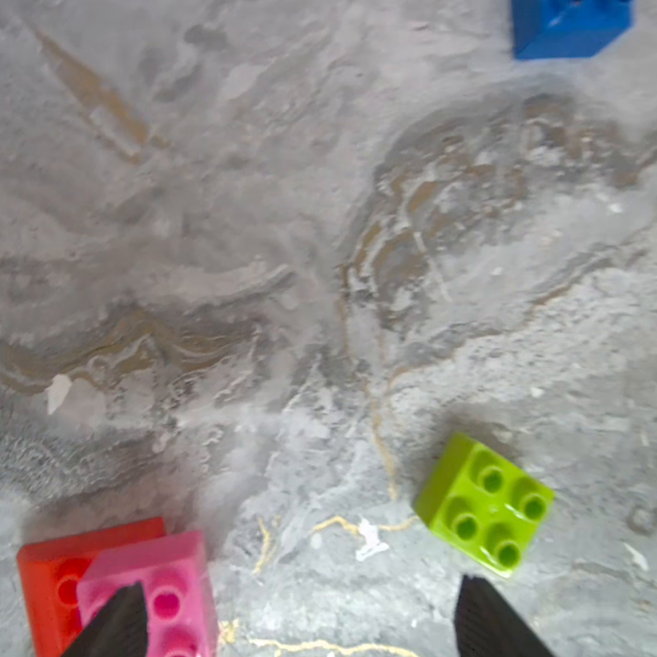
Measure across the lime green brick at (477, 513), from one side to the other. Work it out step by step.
True size: about 3.0 cm
Opposite edges: (456, 546), (510, 463)
Size in the image = sqrt((510 - 456)^2 + (546 - 463)^2) = 99 px
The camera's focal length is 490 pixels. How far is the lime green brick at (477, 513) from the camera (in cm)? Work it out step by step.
Depth = focal length * true size / size in the image = 490 * 3.0 / 99 = 14.8 cm
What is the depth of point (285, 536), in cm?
17.1
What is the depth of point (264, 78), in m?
0.168
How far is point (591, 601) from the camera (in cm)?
18.0
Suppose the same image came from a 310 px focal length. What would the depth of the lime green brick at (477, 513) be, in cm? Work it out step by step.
Depth = focal length * true size / size in the image = 310 * 3.0 / 99 = 9.4 cm
